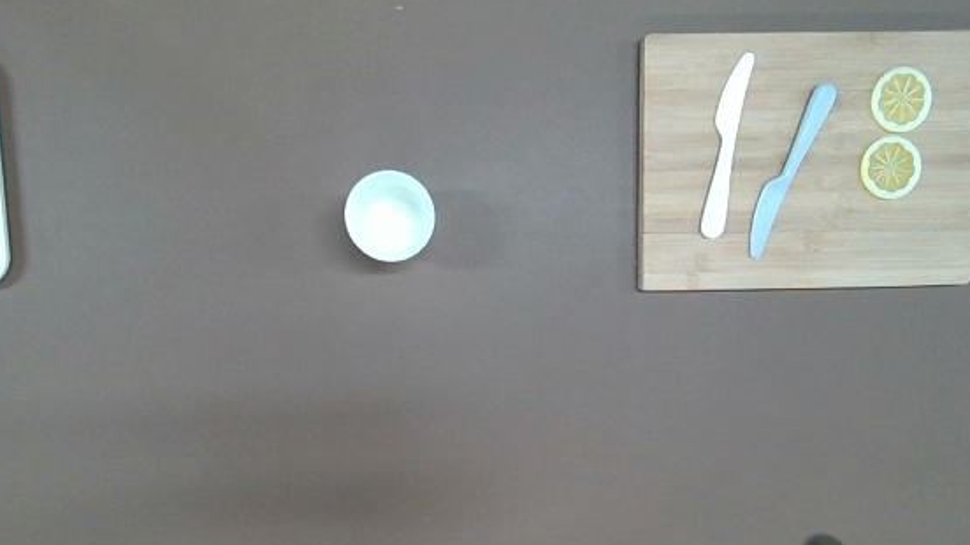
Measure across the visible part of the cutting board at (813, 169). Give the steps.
True size ≈ 24.0 cm
Opposite edges: (812, 34), (814, 287)
Apparent size = √((814 − 812)² + (287 − 34)²) = 253 px
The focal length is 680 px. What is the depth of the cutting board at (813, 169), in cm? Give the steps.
Distance = focal length × true size ÷ apparent size = 680 × 24.0 ÷ 253 = 64.5 cm
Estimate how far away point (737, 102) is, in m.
0.643
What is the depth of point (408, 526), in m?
0.698
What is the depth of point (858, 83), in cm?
64.7
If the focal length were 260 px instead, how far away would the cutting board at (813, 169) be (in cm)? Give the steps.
Distance = focal length × true size ÷ apparent size = 260 × 24.0 ÷ 253 = 24.7 cm
